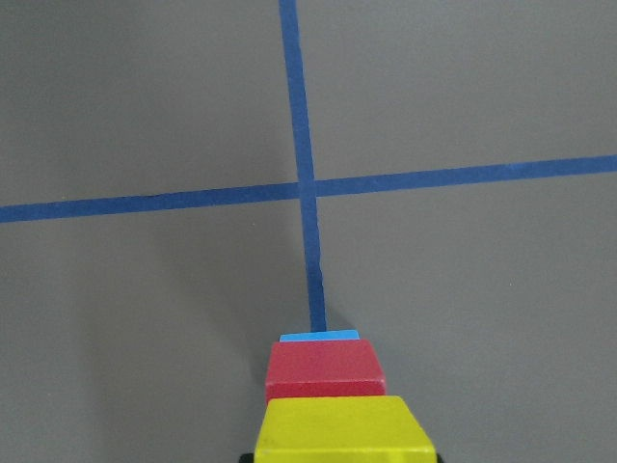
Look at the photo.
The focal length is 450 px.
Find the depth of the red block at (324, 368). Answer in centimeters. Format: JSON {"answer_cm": 19.6}
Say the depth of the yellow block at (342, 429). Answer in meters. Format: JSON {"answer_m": 0.146}
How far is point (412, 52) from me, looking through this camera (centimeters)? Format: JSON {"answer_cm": 26.3}
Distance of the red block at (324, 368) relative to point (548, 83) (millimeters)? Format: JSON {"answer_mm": 212}
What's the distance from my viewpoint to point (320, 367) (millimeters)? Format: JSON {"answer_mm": 198}
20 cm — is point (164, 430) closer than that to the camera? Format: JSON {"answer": false}
